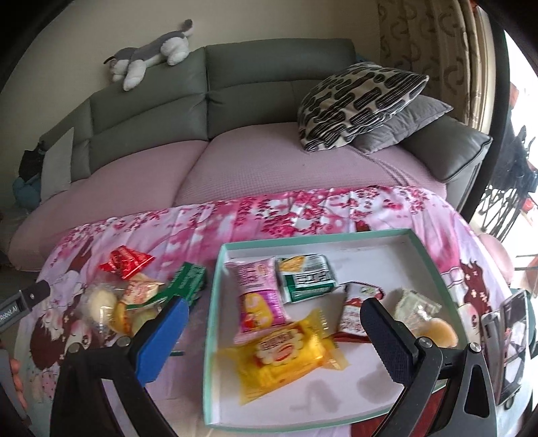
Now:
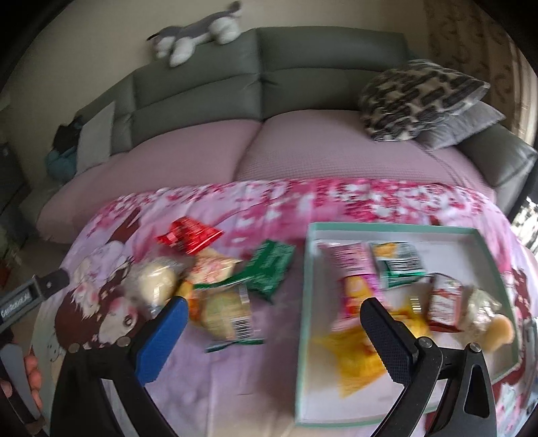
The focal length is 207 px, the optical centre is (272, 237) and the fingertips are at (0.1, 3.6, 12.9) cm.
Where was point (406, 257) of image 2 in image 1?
[314, 269]
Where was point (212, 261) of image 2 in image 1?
[140, 284]
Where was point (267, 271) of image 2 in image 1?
[182, 291]
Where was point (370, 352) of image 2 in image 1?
[262, 364]
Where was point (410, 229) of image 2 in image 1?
[329, 238]
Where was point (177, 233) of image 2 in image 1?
[115, 261]
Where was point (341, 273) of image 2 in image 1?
[241, 291]
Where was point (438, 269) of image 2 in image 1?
[356, 277]
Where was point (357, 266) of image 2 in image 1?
[257, 282]
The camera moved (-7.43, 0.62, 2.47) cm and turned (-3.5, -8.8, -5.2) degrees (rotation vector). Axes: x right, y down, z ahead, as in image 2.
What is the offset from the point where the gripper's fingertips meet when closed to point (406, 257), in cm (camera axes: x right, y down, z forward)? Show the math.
Match in image 1: (314, 269)
Lens distortion: too large to triangulate
Depth ≈ 20.7 cm
Right of the camera ≈ 15.8 cm
Down from the camera ≈ 2.4 cm
Offset = (right, down, depth) - fingertips = (15.8, 2.4, 20.7) - (0.1, 3.6, 12.9) = (15.7, -1.2, 7.8) cm
Would the fingertips close on that exact spot? no
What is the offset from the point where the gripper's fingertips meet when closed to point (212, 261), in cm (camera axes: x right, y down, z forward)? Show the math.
Match in image 1: (140, 284)
Lens distortion: too large to triangulate
Depth ≈ 23.5 cm
Right of the camera ≈ -7.1 cm
Down from the camera ≈ 2.9 cm
Offset = (right, down, depth) - fingertips = (-7.1, 2.9, 23.5) - (0.1, 3.6, 12.9) = (-7.2, -0.7, 10.6) cm
Would the fingertips close on that exact spot? no
